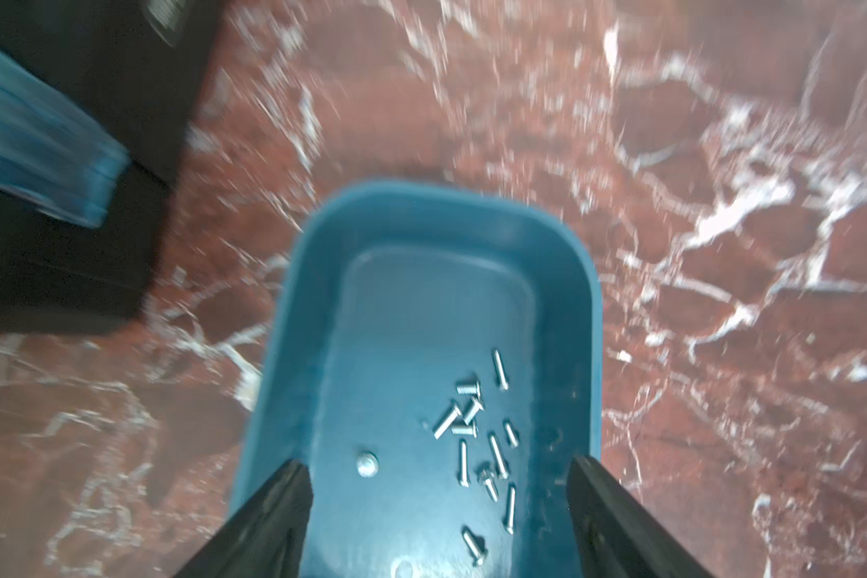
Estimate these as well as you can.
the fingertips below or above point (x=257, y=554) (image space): above
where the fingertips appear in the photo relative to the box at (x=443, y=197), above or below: below
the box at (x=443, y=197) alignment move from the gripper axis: right by 3 mm, up by 38 mm
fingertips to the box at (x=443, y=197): 132 mm
